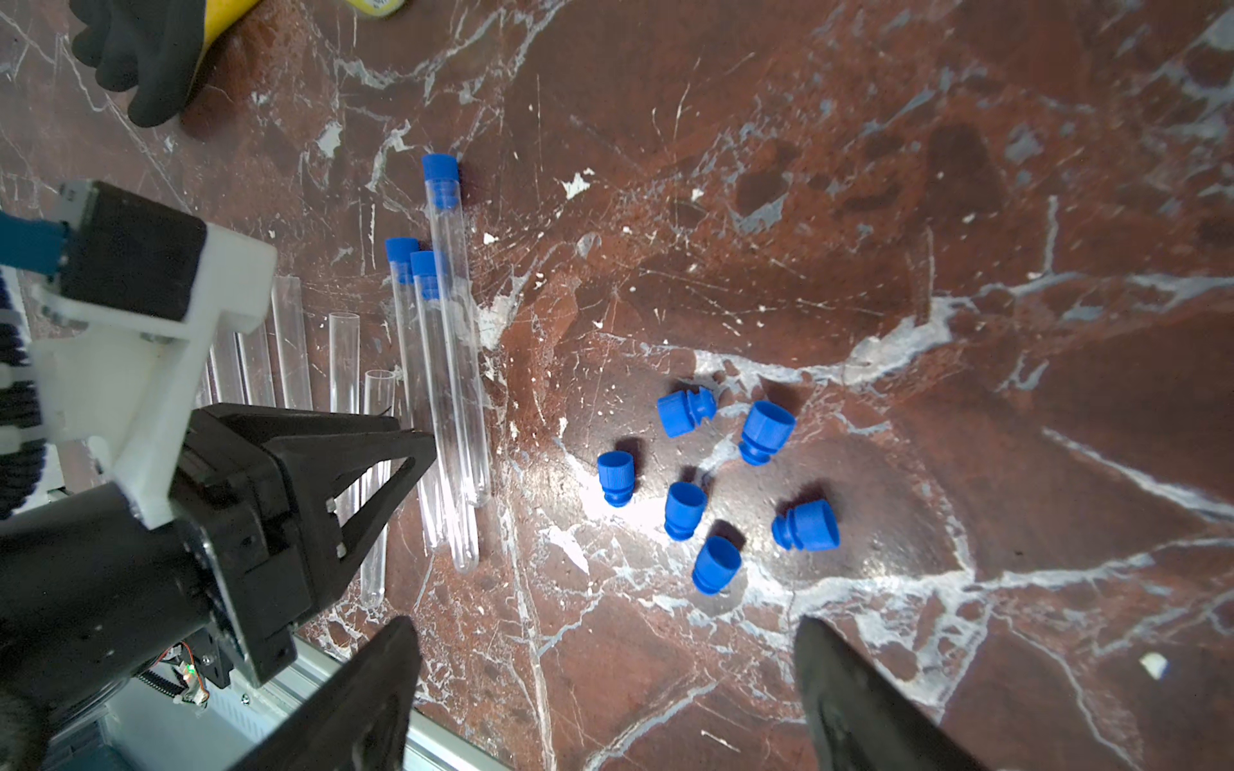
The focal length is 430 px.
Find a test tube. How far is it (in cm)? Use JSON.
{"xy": [439, 164], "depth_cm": 19.6}
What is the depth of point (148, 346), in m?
0.13
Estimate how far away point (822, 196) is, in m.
0.15
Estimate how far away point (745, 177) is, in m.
0.15
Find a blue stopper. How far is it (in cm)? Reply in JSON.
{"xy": [769, 421], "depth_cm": 15.2}
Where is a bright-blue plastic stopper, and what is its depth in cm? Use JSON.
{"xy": [688, 499], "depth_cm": 17.3}
